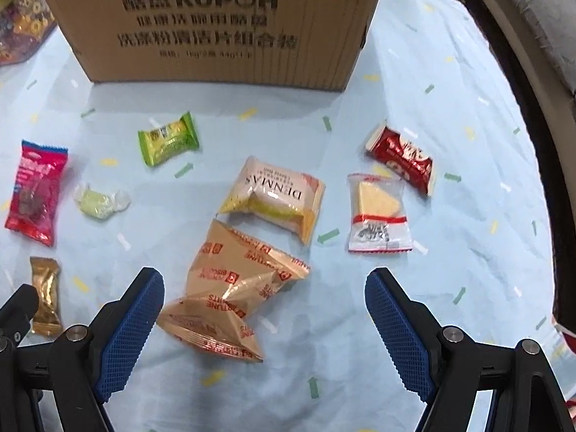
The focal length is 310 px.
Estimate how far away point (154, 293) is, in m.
0.10
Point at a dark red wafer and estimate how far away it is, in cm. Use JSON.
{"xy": [401, 159], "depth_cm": 20.5}
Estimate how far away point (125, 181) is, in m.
0.21
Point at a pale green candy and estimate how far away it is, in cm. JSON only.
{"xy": [99, 201], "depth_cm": 19.4}
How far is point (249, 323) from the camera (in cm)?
17.4
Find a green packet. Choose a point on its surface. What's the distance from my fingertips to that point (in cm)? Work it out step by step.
Where the fingertips would meet: pixel (267, 270), depth ≈ 12.9 cm
Green packet: pixel (168, 138), depth ≈ 20.8 cm
Ahead = object depth - fingertip depth = 20.8 - 12.9 = 7.9 cm
Right of the fingertips ≈ -6.9 cm
Down from the fingertips ≈ -7.0 cm
Total distance = sqrt(ahead^2 + right^2 + down^2) = sqrt(7.9^2 + (-6.9)^2 + (-7.0)^2) = 12.6 cm
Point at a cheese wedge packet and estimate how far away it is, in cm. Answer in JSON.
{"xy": [376, 214], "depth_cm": 19.5}
